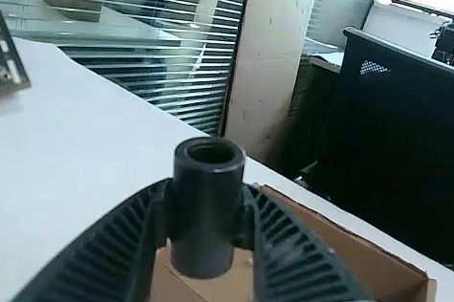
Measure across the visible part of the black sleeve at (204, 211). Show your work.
Actual span ≈ 4.2 cm
Edges: (204, 279), (206, 137)
Apparent span = sqrt((206 - 204)^2 + (279 - 137)^2) = 142 px
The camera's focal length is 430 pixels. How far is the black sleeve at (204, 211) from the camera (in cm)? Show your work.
Depth = focal length * actual span / apparent span = 430 * 4.2 / 142 = 12.7 cm
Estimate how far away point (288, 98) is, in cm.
160.0
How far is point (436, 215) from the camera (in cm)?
64.4
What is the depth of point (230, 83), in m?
1.275
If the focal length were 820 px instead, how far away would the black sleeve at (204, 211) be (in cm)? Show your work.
Depth = focal length * actual span / apparent span = 820 * 4.2 / 142 = 24.3 cm
